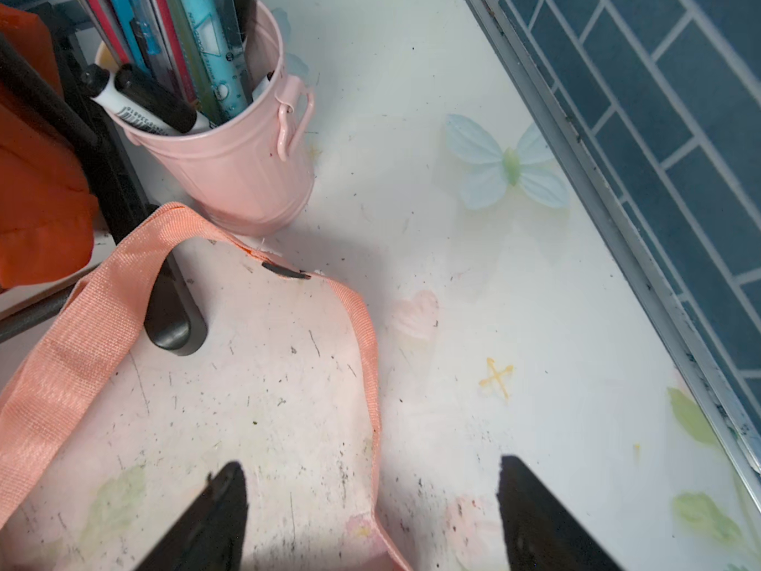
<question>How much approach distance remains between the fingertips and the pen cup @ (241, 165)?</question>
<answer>14.4 cm</answer>
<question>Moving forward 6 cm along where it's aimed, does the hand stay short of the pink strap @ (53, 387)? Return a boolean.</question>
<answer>true</answer>
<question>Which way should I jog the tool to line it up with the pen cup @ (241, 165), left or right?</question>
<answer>left</answer>
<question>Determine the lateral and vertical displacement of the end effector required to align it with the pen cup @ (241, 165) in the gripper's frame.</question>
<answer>left 6.9 cm / up 4.0 cm</answer>
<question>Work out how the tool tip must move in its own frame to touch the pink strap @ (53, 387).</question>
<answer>left 16.9 cm / down 5.8 cm / forward 8.7 cm</answer>
